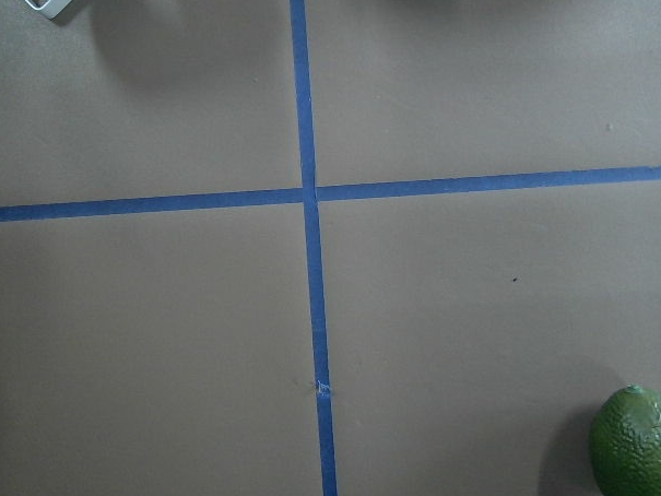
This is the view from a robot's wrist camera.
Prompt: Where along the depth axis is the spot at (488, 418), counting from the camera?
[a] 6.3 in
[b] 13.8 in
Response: b

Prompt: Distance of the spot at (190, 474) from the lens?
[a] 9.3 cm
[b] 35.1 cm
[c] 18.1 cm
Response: b

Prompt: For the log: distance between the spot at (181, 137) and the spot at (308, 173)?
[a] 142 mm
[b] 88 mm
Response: b

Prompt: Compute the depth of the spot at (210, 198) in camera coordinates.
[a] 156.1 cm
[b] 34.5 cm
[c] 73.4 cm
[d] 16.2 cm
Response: b

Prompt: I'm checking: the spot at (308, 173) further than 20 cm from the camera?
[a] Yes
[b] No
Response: a

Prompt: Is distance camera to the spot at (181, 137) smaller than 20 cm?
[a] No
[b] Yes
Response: a

